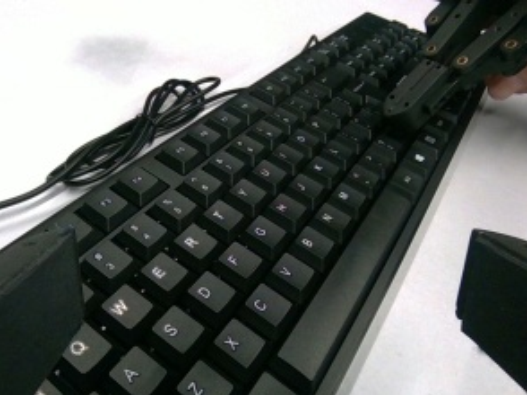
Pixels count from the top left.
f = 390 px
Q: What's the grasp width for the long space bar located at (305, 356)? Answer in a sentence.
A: To grasp the long space bar located at (305, 356), the gripper must open about 15mm.
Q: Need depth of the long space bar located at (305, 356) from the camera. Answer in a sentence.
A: The camera is separated from the long space bar located at (305, 356) by 134mm.
